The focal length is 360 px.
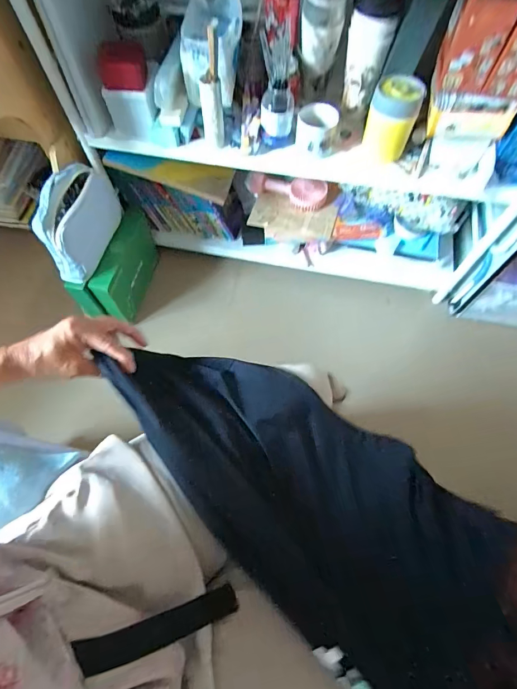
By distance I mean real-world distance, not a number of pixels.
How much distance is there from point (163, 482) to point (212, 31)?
69.7 centimetres

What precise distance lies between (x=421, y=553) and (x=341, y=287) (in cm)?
79.6

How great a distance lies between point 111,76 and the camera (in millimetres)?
690

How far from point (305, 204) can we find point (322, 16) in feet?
1.32

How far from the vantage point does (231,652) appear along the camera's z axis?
0.33 m

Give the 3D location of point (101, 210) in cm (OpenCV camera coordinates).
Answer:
(-38.6, -33.1, 88.2)

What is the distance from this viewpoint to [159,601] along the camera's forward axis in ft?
1.12

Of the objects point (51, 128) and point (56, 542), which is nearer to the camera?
point (56, 542)

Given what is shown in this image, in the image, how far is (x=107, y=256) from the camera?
0.94 meters

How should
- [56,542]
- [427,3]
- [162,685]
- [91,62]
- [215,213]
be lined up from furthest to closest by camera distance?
[215,213]
[91,62]
[427,3]
[56,542]
[162,685]

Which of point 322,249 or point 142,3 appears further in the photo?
point 322,249

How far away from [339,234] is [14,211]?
94.4 cm

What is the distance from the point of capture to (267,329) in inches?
43.17

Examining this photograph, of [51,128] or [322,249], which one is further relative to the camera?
[322,249]

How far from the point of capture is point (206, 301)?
1123 millimetres

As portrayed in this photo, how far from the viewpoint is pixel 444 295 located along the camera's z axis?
105.2cm

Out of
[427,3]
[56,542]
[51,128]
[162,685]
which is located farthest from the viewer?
[51,128]

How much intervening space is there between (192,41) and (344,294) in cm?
68.5

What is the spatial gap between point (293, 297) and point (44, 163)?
856 mm

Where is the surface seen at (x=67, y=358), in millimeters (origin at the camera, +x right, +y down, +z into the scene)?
(-217, 16, 408)

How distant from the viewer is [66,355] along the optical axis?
0.41m

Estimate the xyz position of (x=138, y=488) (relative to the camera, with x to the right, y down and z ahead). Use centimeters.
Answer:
(-13.1, 15.7, 39.1)

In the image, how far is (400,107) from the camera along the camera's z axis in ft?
2.17
